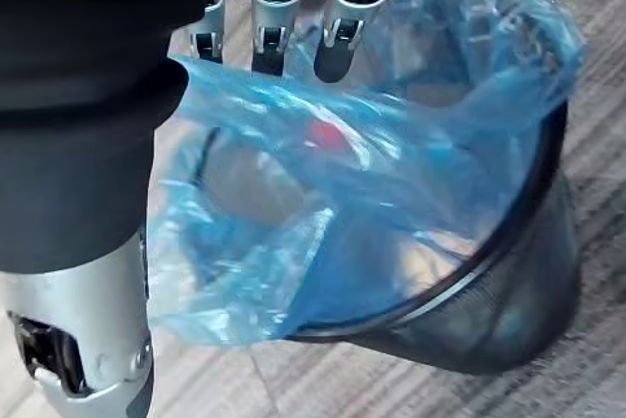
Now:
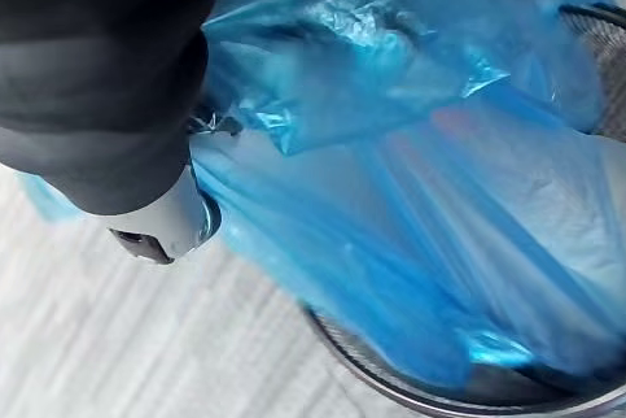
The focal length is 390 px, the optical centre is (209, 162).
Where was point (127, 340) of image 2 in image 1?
hidden
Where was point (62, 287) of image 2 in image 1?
out of view
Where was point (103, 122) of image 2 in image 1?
on the gripper
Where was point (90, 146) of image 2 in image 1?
on the gripper
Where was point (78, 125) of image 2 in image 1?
on the gripper
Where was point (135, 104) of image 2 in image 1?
on the gripper
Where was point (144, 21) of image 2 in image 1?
on the gripper
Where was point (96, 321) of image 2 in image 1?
out of view
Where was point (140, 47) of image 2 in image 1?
on the gripper
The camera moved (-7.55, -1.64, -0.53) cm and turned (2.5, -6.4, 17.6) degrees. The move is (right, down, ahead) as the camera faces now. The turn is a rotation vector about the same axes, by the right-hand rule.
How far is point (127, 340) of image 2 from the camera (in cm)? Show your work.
Match in image 1: hidden, so can't triangulate
Depth ≈ 94.5 cm
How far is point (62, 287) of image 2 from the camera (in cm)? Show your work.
Match in image 1: out of view, so can't triangulate
Depth ≈ 137.8 cm
